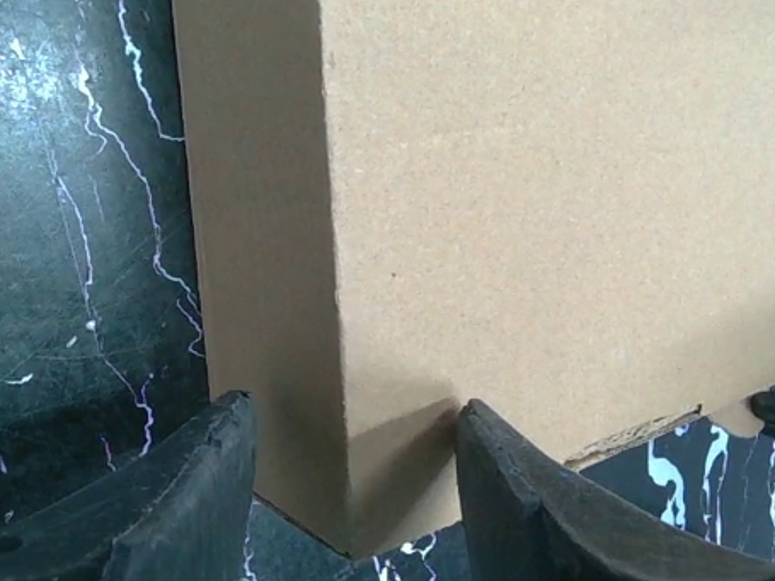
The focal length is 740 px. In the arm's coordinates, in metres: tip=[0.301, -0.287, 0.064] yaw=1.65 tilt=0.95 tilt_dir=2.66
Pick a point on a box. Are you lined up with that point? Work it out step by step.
Box: pixel (499, 87)
Going straight down, the gripper lands at: (351, 411)
Error right in the image ≈ 0.025 m
Error up in the image ≈ 0.064 m
Image right, in the arm's axes = (cos(yaw), sin(yaw)) = (cos(1.65), sin(1.65)) = (-0.079, 0.997)
Image up, in the arm's axes = (-sin(yaw), cos(yaw)) = (-0.997, -0.079)
Move = error right * image right + error up * image up = 0.025 * (-0.079, 0.997) + 0.064 * (-0.997, -0.079) = (-0.066, 0.020) m
Target = tip + move = (0.301, -0.287) + (-0.066, 0.020) = (0.235, -0.267) m
Distance to move = sqrt((-0.066)^2 + 0.020^2) = 0.069 m
Lined up (within 0.02 m)? 0.069 >= 0.02, so no
